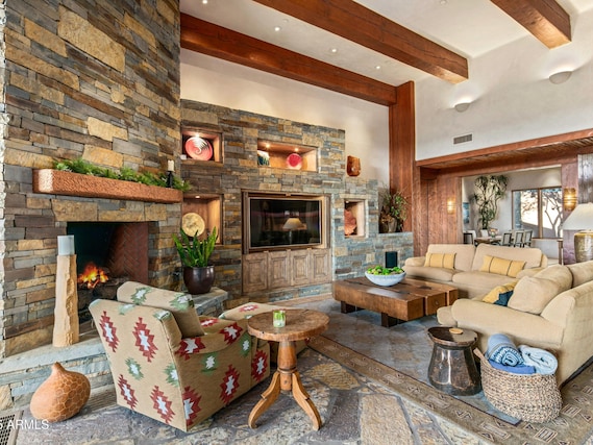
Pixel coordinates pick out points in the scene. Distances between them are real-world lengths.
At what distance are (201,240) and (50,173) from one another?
2.49m

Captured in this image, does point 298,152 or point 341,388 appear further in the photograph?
point 298,152

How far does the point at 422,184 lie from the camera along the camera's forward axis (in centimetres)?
850

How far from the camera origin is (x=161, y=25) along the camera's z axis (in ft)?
12.8

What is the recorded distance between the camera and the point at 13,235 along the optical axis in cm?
250

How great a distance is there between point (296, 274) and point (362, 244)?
1.58 meters

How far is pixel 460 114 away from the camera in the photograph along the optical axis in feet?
22.8

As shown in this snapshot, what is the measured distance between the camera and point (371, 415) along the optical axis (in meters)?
2.27

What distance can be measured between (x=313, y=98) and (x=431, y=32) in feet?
7.92

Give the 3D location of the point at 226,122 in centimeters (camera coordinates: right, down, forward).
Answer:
(-108, -155, 525)

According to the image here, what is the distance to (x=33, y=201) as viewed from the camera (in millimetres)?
2628

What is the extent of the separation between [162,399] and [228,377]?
0.44 m

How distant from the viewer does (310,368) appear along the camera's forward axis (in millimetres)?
3000

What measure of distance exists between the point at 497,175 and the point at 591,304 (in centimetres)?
1008

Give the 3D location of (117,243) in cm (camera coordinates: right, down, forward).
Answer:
(-200, 23, 383)

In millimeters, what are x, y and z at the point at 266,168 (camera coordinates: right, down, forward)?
(-493, -894, 5570)

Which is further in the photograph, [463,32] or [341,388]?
[463,32]

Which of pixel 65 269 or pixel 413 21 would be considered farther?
pixel 413 21

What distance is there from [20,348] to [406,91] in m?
8.13

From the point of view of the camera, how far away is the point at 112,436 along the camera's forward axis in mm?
2161

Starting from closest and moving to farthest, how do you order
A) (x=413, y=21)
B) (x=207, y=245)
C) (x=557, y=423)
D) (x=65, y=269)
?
1. (x=557, y=423)
2. (x=65, y=269)
3. (x=207, y=245)
4. (x=413, y=21)

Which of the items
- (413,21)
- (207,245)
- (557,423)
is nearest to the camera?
(557,423)

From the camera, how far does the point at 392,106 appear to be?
8168 mm
